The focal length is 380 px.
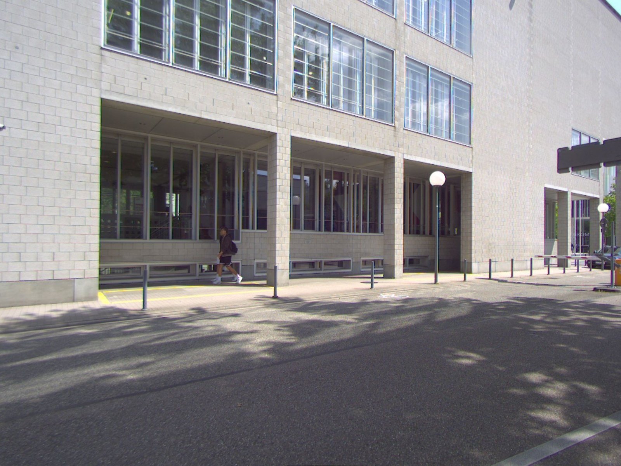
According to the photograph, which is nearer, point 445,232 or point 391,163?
point 391,163

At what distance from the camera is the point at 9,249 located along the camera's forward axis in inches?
336

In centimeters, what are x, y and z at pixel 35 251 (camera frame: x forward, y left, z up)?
(880, 613, -40)

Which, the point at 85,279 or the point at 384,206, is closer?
the point at 85,279

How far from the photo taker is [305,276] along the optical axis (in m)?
13.5

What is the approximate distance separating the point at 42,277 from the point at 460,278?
41.8ft

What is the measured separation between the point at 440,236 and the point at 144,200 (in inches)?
602

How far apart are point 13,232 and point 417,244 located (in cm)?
1666

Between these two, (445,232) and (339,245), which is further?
(445,232)

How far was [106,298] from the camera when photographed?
891 cm

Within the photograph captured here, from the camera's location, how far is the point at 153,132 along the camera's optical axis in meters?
13.1

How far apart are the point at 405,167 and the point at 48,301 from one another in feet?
51.4

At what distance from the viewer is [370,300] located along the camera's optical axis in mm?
8989

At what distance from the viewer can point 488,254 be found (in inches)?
759

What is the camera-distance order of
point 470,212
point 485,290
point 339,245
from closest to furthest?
point 485,290
point 339,245
point 470,212

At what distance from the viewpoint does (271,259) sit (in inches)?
484

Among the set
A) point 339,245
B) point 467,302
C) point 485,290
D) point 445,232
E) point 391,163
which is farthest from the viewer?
point 445,232

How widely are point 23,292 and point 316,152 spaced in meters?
11.0

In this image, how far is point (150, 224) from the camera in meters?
15.1

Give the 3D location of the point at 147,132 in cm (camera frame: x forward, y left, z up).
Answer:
(1258, 525, 311)

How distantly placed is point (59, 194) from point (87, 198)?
0.55m

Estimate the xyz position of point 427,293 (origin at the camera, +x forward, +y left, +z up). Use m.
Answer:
(9.99, -3.09, -1.54)

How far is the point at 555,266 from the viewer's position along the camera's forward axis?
2071 centimetres
